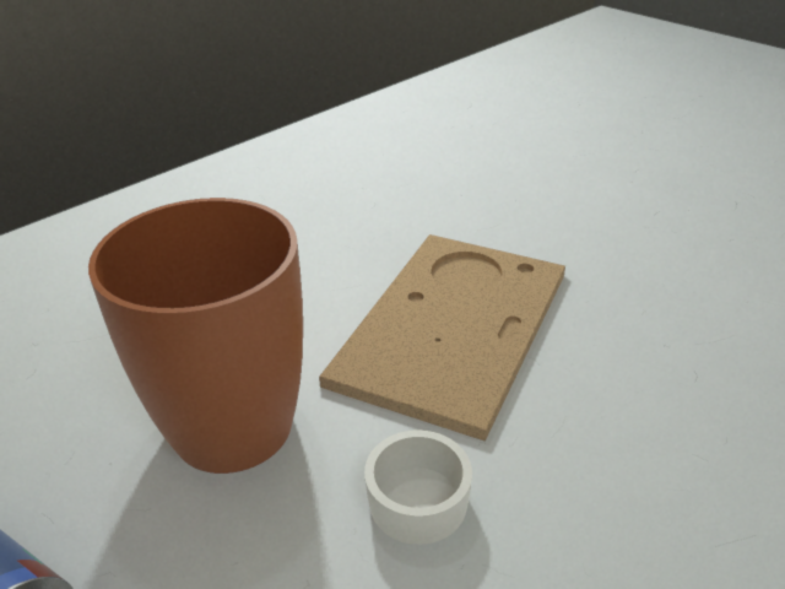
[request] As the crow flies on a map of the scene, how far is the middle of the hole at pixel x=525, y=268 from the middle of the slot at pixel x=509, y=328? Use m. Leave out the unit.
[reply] 0.070
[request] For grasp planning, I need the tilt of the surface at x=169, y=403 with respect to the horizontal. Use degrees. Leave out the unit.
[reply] 84
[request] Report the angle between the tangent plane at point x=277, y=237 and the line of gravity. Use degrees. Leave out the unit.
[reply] 0
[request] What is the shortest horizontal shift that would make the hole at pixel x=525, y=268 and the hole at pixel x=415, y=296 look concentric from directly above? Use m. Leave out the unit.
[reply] 0.087
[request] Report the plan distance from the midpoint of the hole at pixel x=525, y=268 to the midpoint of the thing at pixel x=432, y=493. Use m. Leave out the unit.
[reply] 0.214
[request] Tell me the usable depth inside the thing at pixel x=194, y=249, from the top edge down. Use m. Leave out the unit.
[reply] 0.117
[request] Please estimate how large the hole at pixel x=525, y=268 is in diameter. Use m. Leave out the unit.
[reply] 0.012
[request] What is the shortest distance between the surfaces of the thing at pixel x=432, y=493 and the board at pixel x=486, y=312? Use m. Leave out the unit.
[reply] 0.028
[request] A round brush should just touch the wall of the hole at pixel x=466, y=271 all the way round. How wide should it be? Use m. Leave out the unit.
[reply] 0.051
